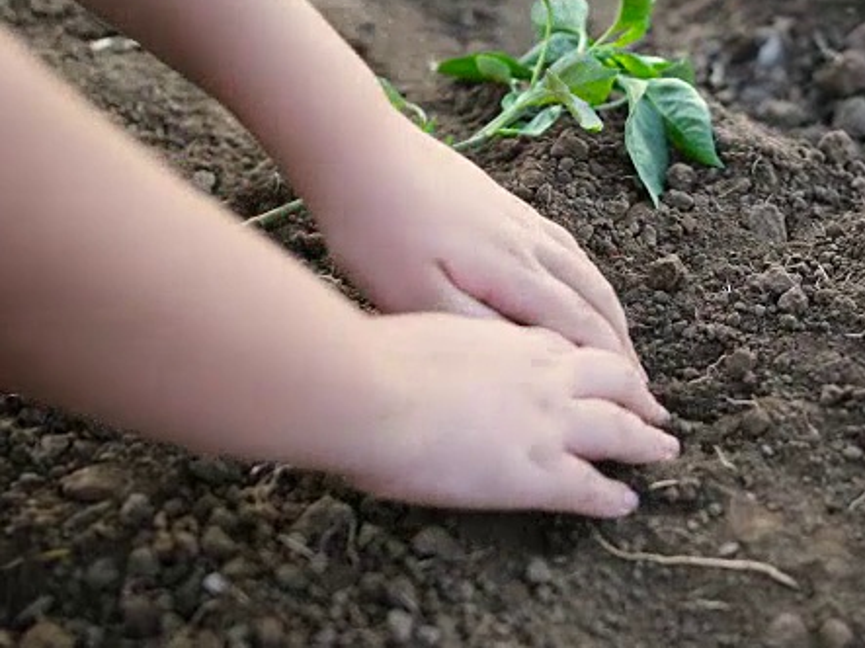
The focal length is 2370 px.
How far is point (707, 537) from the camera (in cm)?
86.8
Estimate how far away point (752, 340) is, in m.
0.946
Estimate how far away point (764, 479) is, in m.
0.890
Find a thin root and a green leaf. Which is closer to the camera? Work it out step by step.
Thin root: pixel (701, 563), depth ≈ 85.8 cm
Green leaf: pixel (647, 147), depth ≈ 102.7 cm
Compare the depths: 85.8 < 102.7
Answer: thin root
